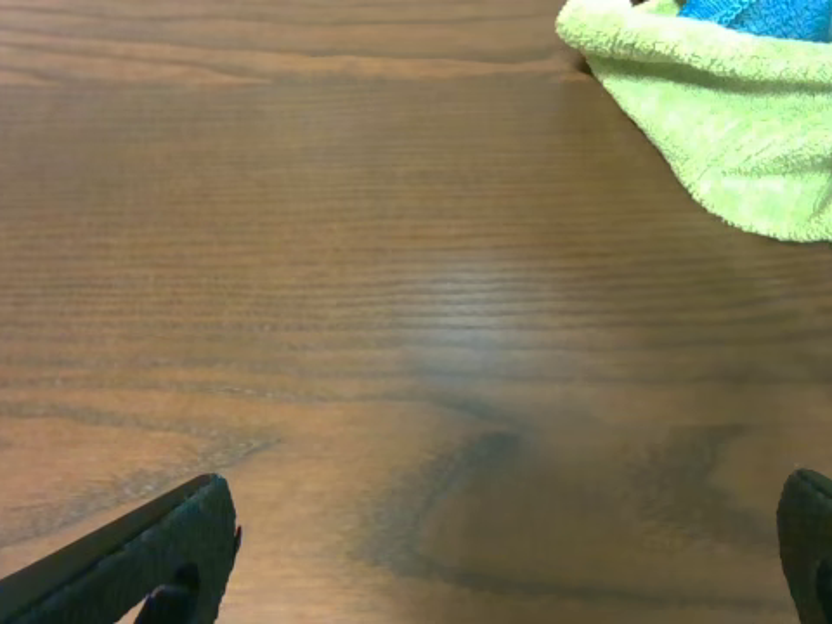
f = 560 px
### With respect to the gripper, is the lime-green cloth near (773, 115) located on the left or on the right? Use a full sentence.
In the photo, the lime-green cloth near (773, 115) is found to the right of the gripper.

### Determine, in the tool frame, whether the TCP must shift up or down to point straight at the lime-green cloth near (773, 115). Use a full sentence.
In the gripper's frame, the vertical direction toward the lime-green cloth near (773, 115) is up.

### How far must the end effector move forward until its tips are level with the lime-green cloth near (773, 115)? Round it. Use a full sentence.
Ignoring sideways offset, the lime-green cloth near (773, 115) is ahead of the fingertips along the gripper's pointing direction by 0.16 m.

